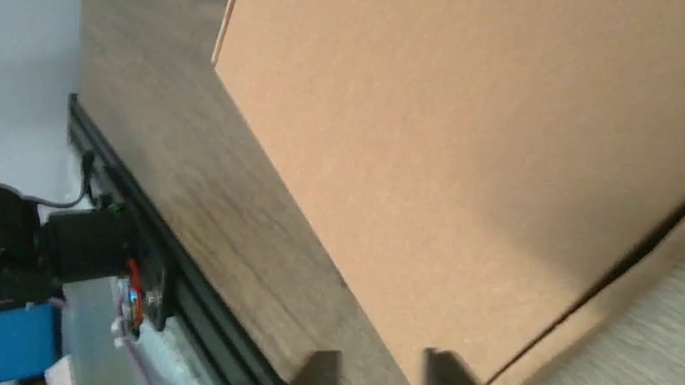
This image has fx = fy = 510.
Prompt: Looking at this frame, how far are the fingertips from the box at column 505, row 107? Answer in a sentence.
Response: The separation between the fingertips and the box at column 505, row 107 measures 0.07 m.

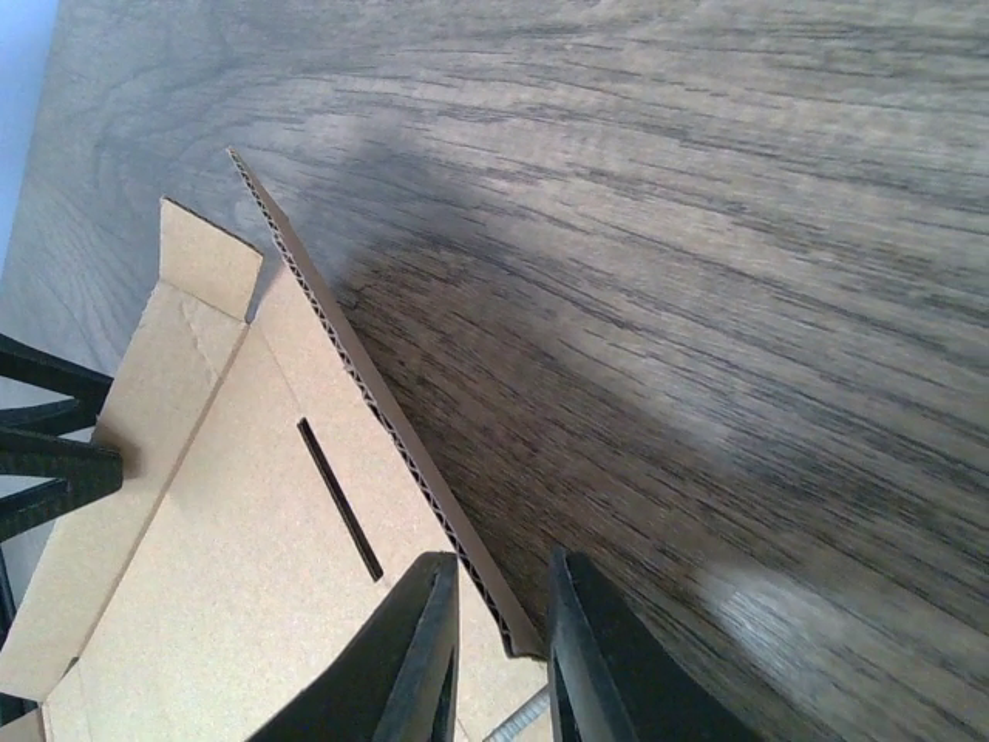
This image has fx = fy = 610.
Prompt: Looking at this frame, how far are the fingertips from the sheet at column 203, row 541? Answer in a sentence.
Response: The separation between the fingertips and the sheet at column 203, row 541 measures 0.14 m.

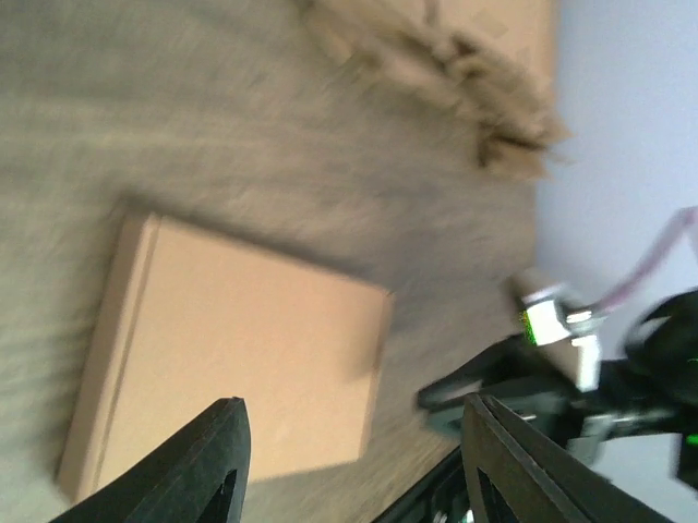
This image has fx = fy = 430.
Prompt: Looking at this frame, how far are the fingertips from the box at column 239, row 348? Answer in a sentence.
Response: The separation between the fingertips and the box at column 239, row 348 measures 0.16 m.

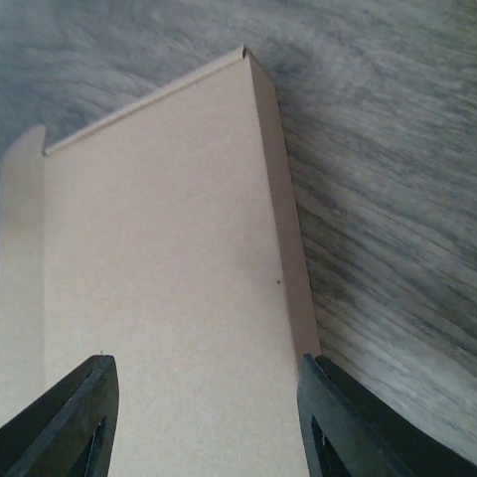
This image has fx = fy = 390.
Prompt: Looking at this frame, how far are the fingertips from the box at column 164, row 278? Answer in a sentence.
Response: The separation between the fingertips and the box at column 164, row 278 measures 0.07 m.

